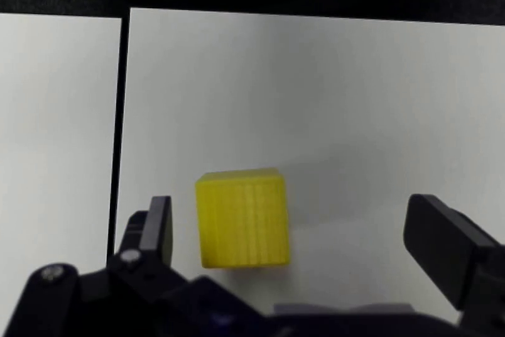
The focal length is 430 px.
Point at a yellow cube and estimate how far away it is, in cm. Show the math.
Pixel: (243, 223)
Edges: (198, 222), (287, 215)
Size in the image = √((287 − 198)² + (222 − 215)²) = 89 px
Real size ≈ 4.8 cm
Distance = focal length × real size ÷ size in the image = 430 × 4.8 ÷ 89 = 23.2 cm
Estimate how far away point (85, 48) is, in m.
0.40
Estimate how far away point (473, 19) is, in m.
1.05
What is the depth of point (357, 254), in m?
0.38
